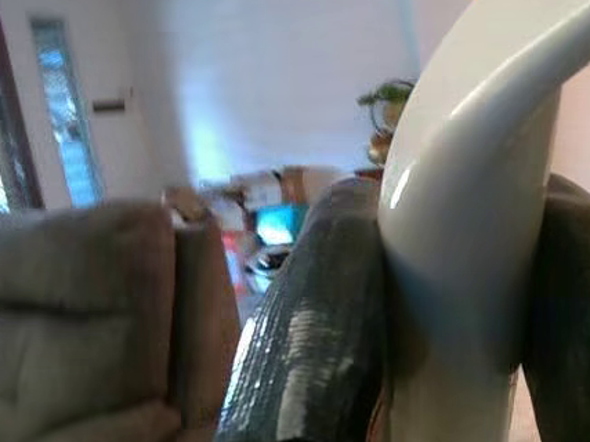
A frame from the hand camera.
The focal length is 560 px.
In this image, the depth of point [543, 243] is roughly 0.068 m.
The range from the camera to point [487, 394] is 0.082 m.
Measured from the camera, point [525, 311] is 0.072 m away.
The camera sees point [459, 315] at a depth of 0.071 m.
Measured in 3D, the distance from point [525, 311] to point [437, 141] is 0.029 m.
